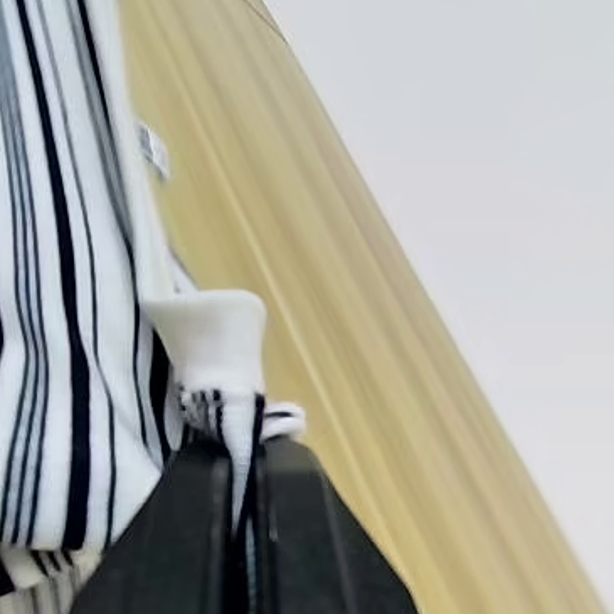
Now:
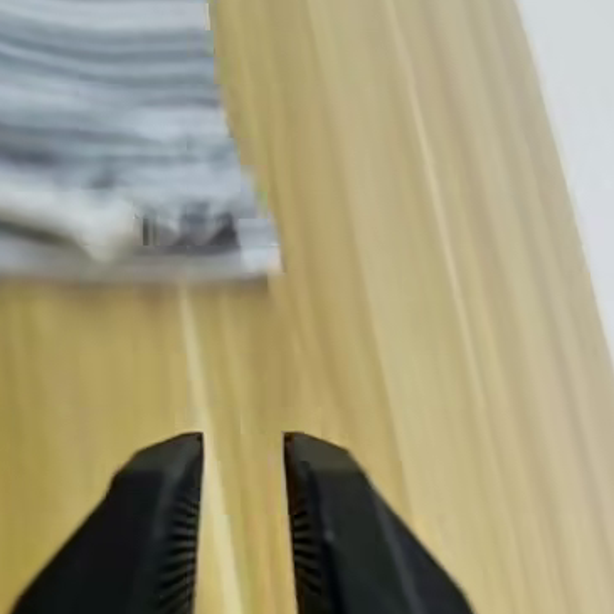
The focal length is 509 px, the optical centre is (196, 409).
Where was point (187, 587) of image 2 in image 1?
on the gripper
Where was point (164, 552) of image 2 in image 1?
on the gripper
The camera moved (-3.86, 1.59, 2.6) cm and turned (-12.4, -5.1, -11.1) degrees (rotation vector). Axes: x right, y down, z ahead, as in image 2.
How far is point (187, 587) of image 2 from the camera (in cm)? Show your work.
In image 1: it moves with the camera, so can't triangulate
Depth ≈ 7.6 cm
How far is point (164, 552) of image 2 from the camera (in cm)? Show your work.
In image 1: it moves with the camera, so can't triangulate
Depth ≈ 6.5 cm
